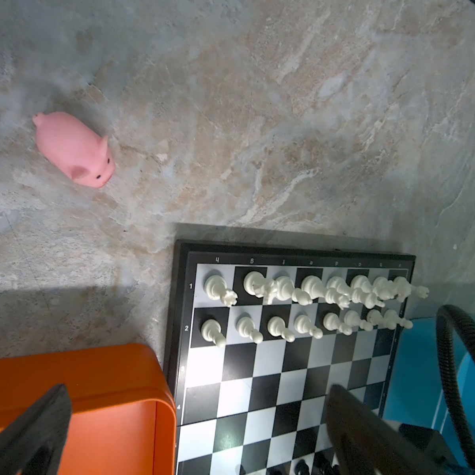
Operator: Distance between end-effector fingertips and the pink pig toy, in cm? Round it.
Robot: 14 cm
